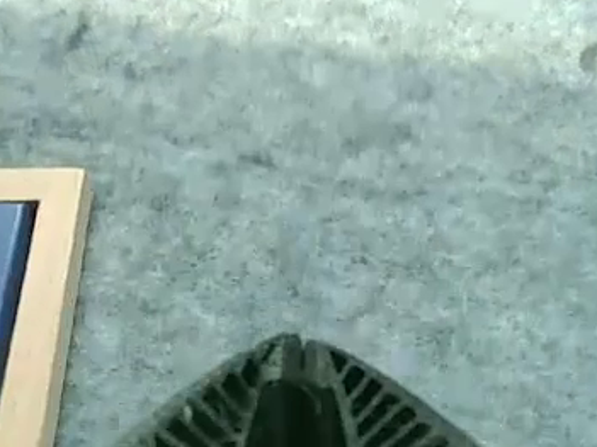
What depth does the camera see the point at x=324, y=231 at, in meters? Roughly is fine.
0.19 m or so.

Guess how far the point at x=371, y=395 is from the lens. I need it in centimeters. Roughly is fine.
Estimated at 11 cm.

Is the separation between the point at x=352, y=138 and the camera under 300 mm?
Yep

